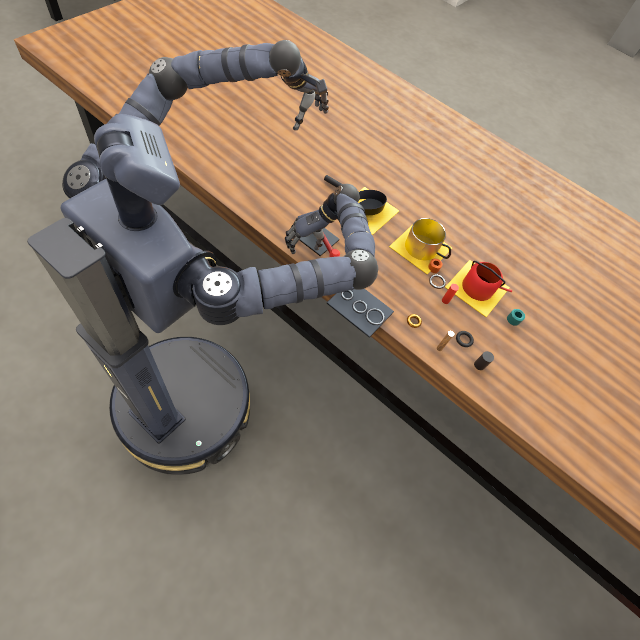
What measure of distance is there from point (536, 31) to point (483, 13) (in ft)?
1.656

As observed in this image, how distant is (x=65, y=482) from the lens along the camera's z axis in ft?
6.047

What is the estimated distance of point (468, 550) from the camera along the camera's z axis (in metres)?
1.904

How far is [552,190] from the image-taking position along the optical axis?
180.6 centimetres

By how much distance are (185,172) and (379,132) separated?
2.578ft

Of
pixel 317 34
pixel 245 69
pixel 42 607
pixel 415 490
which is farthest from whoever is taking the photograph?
pixel 317 34

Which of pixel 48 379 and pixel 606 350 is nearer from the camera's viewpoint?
pixel 606 350

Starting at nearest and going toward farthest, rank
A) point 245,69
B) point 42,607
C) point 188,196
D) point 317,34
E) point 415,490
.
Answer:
point 245,69 < point 42,607 < point 415,490 < point 317,34 < point 188,196

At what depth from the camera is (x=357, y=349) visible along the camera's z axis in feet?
7.581

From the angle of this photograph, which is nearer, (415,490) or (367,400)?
(415,490)

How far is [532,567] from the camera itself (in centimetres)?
190.3

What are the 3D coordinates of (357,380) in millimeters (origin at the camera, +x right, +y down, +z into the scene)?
(164, 264, 2012)

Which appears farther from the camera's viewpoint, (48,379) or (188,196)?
(188,196)

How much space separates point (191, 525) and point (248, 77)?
5.263 ft

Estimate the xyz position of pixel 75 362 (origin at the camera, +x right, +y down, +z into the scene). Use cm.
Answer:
(-111.1, 19.3, 209.5)

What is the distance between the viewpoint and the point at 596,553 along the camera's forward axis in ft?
6.438

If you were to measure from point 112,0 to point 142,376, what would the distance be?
366.1 cm

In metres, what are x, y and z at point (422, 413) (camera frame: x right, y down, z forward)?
(0.485, 0.443, 2.182)

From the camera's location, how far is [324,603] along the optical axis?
1747 mm

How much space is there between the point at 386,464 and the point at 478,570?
541 millimetres

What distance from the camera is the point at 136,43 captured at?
6.380ft

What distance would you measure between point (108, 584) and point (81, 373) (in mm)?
876

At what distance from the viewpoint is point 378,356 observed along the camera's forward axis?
90.78 inches
